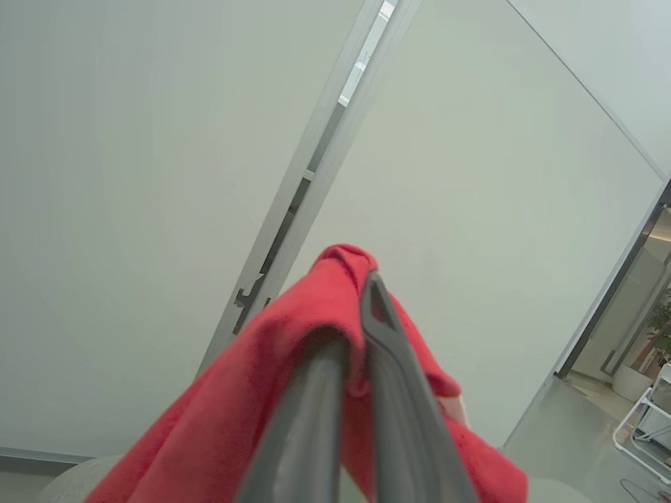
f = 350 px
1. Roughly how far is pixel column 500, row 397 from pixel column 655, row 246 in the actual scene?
About 3979 mm.
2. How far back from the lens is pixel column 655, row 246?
About 3588 mm.
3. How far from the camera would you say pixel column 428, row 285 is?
About 810 mm.
